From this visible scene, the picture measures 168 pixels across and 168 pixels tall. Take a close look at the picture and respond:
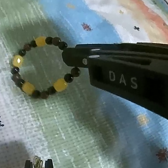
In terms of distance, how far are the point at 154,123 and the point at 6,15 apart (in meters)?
0.289

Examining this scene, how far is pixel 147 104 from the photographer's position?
72 millimetres

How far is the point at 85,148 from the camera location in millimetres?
179

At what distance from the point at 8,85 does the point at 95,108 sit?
4.36 inches

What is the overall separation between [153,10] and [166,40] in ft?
0.574

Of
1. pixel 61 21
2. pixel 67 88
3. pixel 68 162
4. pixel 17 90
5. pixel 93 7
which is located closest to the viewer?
pixel 68 162

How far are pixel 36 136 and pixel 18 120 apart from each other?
0.026m

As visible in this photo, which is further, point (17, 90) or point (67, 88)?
point (67, 88)

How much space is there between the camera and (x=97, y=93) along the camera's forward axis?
0.741 feet

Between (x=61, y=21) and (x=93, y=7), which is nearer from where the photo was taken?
(x=61, y=21)

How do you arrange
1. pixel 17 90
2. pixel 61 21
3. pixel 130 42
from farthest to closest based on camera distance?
pixel 130 42, pixel 61 21, pixel 17 90

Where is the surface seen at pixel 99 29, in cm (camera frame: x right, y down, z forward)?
(3.4, -10.3, 30.7)

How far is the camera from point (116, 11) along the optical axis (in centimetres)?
38.1

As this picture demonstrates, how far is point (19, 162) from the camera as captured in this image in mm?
142

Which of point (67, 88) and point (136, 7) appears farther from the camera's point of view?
point (136, 7)

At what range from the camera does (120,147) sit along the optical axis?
19.8 cm

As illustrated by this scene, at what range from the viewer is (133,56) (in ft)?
0.313

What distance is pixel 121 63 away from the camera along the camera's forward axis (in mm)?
82

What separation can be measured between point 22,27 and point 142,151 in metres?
0.249

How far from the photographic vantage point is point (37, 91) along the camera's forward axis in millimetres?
191

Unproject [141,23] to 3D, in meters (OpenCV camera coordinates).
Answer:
(0.155, -0.162, 0.407)

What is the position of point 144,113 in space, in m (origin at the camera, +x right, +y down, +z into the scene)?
(0.093, 0.039, 0.243)

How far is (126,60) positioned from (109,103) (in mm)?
142
